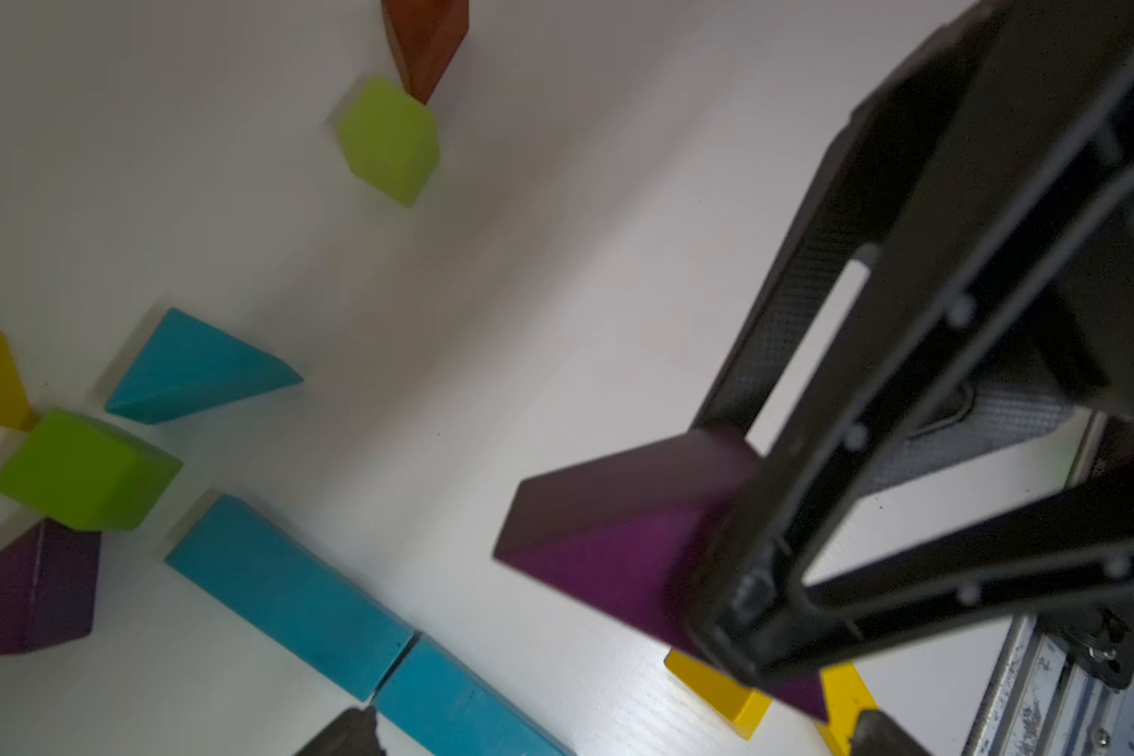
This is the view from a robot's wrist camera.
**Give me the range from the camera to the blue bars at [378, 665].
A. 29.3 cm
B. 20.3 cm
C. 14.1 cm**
B

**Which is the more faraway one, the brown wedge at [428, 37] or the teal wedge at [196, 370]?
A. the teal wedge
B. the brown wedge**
B

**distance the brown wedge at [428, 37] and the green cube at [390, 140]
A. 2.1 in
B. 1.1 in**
A

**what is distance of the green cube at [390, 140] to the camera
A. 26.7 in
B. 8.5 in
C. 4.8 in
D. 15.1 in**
B

